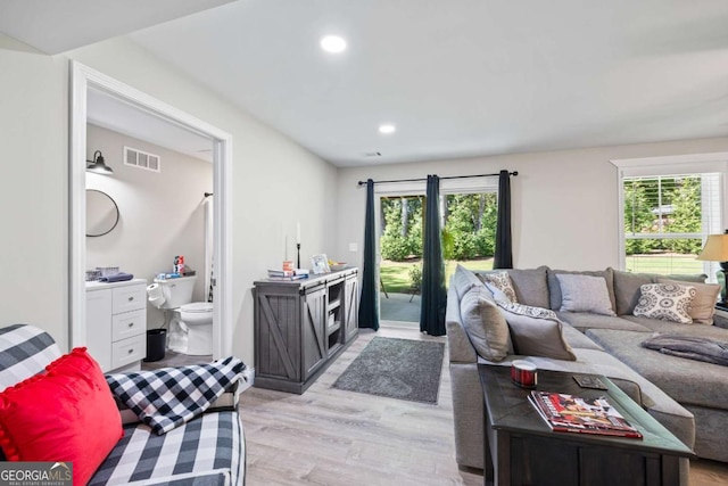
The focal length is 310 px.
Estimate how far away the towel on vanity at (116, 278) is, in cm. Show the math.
Edges: (99, 279), (133, 275)
Actual span ≈ 31.0 cm
Span in the image = √((133 - 99)² + (279 - 275)²) = 34 px
Depth = focal length × actual span / span in the image = 310 × 31.0 / 34 = 282.6 cm
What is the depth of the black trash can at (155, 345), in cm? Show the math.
Edges: (157, 328), (154, 362)
Actual span ≈ 35.8 cm
Span in the image = √((157 - 154)² + (362 - 328)²) = 34 px
Depth = focal length × actual span / span in the image = 310 × 35.8 / 34 = 326.4 cm
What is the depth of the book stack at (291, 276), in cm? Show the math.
Edges: (267, 275), (309, 275)
Actual span ≈ 38.7 cm
Span in the image = 309 - 267 = 42 px
Depth = focal length × actual span / span in the image = 310 × 38.7 / 42 = 285.6 cm
